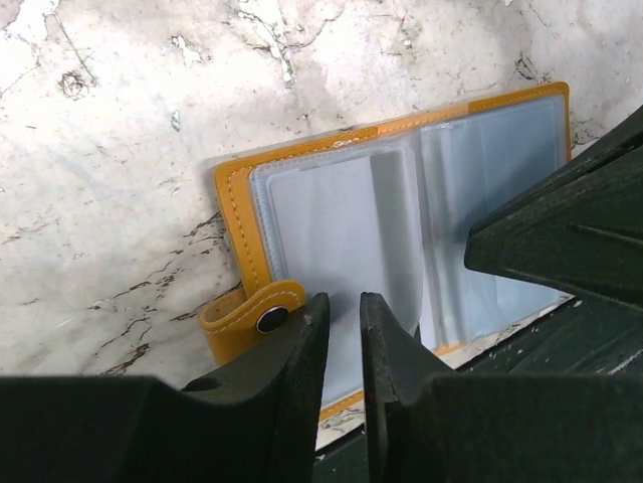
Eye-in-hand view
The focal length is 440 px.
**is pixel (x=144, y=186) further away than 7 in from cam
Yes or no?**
No.

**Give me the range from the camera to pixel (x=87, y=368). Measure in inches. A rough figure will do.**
Approx. 5 in.

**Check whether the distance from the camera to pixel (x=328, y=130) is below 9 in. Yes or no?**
Yes.

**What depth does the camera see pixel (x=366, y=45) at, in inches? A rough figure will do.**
Approx. 6 in.

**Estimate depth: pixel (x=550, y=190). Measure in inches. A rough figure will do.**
Approx. 5 in.

